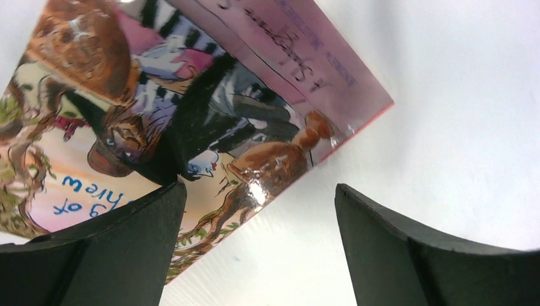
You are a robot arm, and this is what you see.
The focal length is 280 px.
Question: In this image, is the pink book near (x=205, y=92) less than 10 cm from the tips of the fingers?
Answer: Yes

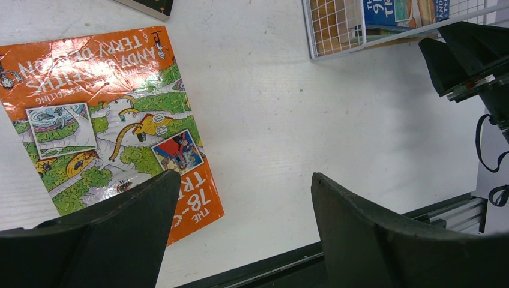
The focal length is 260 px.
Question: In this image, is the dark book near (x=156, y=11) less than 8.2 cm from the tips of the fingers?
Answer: No

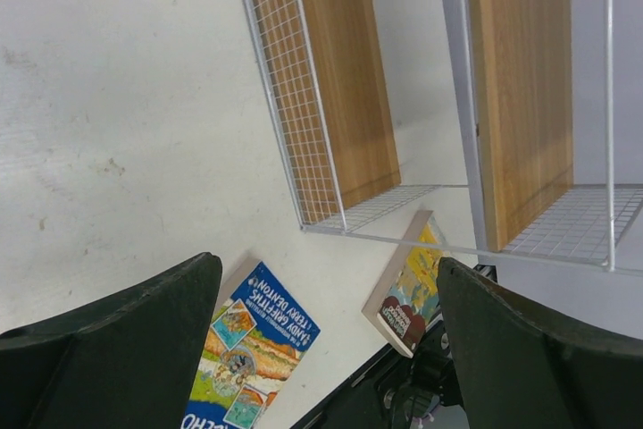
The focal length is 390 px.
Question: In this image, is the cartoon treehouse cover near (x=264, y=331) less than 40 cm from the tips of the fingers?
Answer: Yes

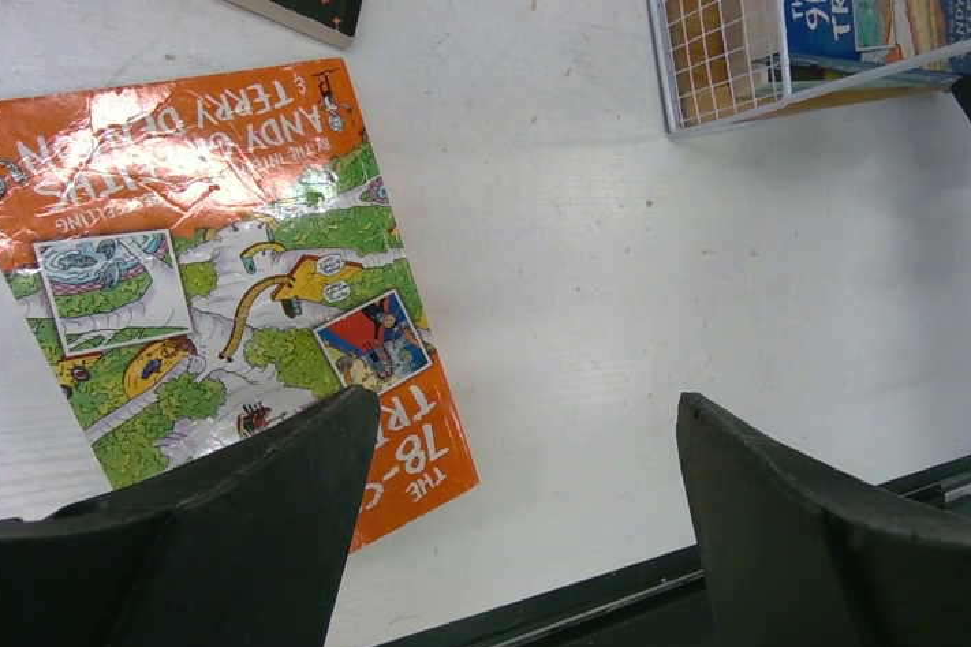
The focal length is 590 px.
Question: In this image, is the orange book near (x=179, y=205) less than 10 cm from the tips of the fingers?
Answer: No

